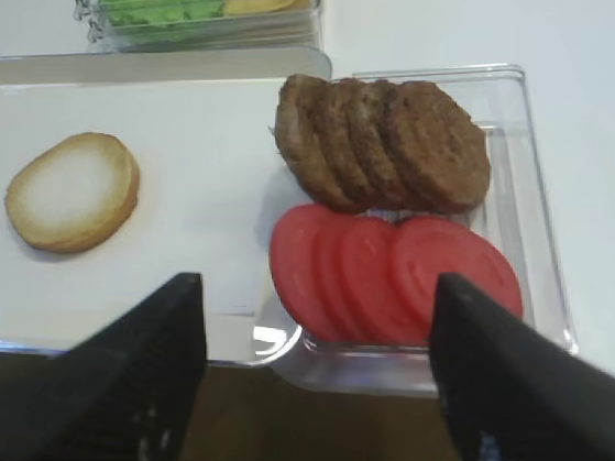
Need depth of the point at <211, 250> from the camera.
Approximately 37 centimetres.
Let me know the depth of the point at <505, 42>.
Approximately 43 centimetres.
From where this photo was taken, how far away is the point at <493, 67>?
Approximately 41 centimetres.
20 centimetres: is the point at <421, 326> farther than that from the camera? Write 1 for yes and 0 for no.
1
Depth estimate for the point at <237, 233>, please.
Approximately 38 centimetres.
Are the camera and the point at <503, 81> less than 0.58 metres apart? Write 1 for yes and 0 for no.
1
